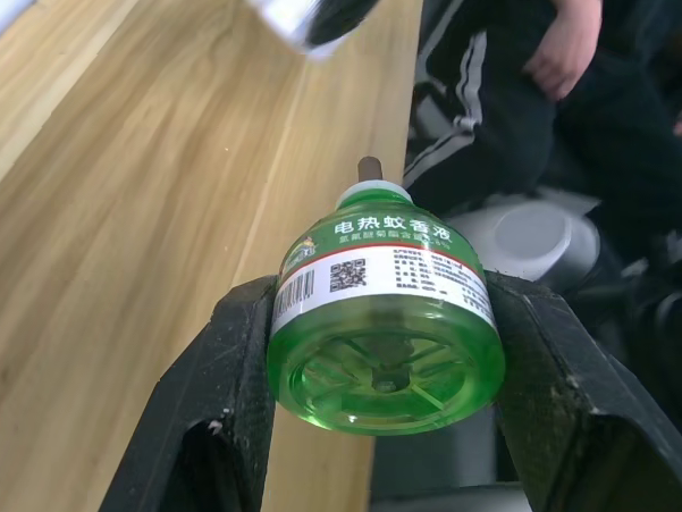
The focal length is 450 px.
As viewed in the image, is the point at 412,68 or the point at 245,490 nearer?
the point at 245,490

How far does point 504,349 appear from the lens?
79 millimetres

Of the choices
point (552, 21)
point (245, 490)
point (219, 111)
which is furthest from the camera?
point (552, 21)

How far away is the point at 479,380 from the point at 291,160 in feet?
0.846

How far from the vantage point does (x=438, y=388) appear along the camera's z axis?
83mm

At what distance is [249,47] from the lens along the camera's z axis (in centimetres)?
35.5

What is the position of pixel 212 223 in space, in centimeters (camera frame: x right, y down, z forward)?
(-7.6, -2.0, 26.6)

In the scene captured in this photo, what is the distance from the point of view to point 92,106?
275mm

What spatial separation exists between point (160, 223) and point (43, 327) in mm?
79

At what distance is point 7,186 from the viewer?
235mm

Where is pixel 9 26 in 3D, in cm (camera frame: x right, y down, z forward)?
(-20.7, -14.3, 27.6)

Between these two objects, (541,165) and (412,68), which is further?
(541,165)

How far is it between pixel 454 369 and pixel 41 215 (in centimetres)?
24.1

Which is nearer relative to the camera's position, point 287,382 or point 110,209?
point 287,382

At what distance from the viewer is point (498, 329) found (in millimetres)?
81

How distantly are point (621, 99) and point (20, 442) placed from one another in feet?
3.320

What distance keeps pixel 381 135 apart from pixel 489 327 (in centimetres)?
30.8

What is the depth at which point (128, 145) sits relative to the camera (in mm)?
271

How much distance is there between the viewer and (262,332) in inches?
3.03

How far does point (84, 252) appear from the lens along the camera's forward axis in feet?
0.763

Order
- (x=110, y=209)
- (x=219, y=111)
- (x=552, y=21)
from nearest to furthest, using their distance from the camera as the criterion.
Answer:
(x=110, y=209) → (x=219, y=111) → (x=552, y=21)

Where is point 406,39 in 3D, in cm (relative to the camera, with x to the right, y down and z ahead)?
(6.6, -21.7, 44.5)

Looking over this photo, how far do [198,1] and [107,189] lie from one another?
19.8cm
